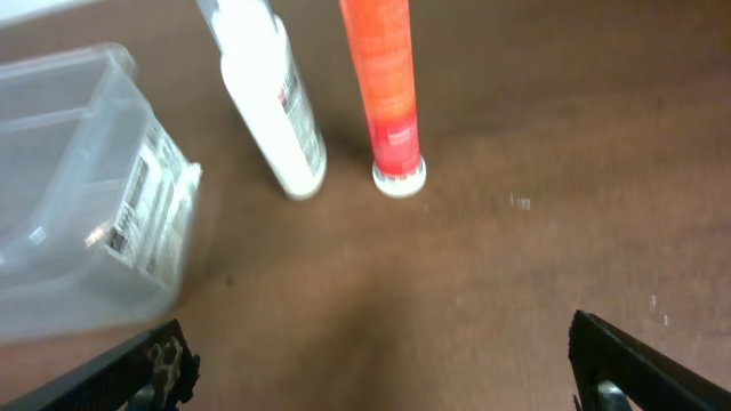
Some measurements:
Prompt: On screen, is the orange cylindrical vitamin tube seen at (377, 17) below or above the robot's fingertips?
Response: above

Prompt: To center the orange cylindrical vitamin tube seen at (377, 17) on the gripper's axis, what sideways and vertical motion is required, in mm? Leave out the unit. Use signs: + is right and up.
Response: 5, 78

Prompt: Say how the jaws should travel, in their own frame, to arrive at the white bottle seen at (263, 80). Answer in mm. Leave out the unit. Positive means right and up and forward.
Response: -48, 52, 112

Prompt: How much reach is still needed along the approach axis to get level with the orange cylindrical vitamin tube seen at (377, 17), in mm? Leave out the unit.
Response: 89

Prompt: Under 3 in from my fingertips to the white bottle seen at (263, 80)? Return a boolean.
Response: false

